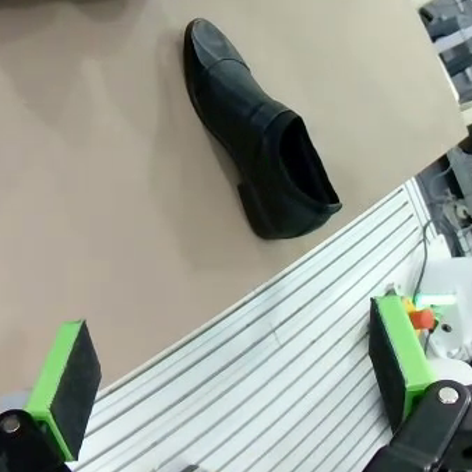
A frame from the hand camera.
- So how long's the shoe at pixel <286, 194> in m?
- close to 0.268 m
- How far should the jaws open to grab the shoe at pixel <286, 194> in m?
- Looks like 0.084 m.
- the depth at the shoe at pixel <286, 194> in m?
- Maybe 0.516 m.
